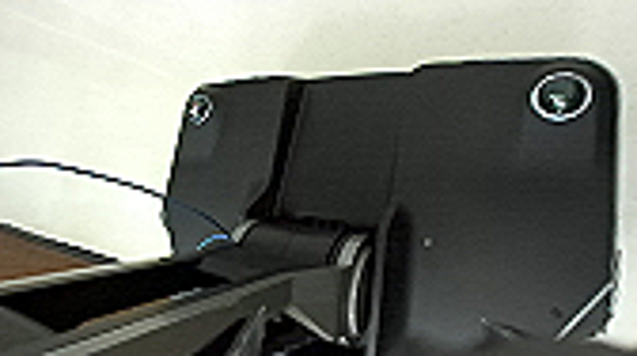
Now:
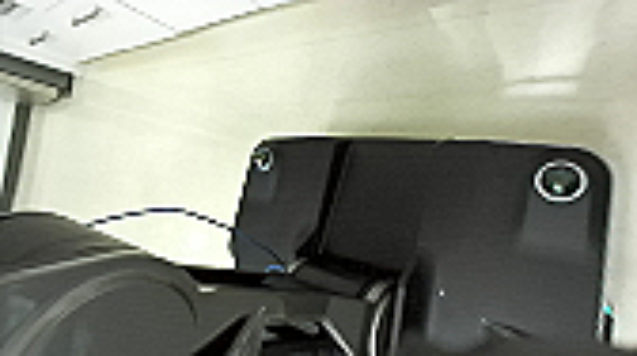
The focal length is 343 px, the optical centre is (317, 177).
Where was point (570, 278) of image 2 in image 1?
[577, 207]
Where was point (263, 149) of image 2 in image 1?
[199, 97]
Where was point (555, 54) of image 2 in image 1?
out of view
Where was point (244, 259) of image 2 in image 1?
[181, 231]
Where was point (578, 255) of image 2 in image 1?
[584, 180]
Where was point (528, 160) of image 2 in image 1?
[523, 78]
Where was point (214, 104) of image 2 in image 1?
[137, 64]
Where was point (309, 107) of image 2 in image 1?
[251, 61]
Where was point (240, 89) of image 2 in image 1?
[168, 45]
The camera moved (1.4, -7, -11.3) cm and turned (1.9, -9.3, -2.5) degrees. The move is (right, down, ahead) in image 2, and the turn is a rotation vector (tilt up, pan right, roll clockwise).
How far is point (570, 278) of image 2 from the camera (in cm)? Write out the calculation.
Same point in image 1: (577, 207)
Lens distortion: small
Without the rotation = (577, 207) rotated by (-1.9, 9.3, 2.5) degrees = (677, 239)
Parallax in x = 677 − 570 = 107 px
Pixels from centre = 677 − 317 = 360 px
Depth = (focal length × move right − pixels from centre × move ahead) ÷ parallax = (343 × 1.4 − 360 × (-11.3)) ÷ 107 = (480.2 − (-4068)) ÷ 107 = 4548.2 ÷ 107 = 42.5 cm
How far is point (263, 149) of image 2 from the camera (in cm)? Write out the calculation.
Same point in image 1: (199, 97)
Lens distortion: small
Without the rotation = (199, 97) rotated by (-1.9, 9.3, 2.5) degrees = (262, 108)
Parallax in y = 108 − 149 = -41 px
Pixels from centre = 108 − 177 = -69 px
Depth = (focal length × move down − pixels from centre × move ahead) ÷ parallax = (343 × (-7) − (-69) × (-11.3)) ÷ (-41) = (-2401 − 779.7) ÷ (-41) = -3180.7 ÷ (-41) = 77.6 cm
